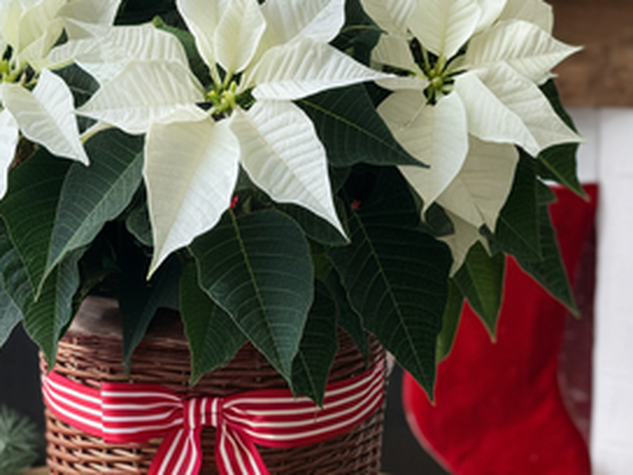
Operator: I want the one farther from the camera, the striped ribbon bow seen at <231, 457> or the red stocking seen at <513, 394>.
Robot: red stocking
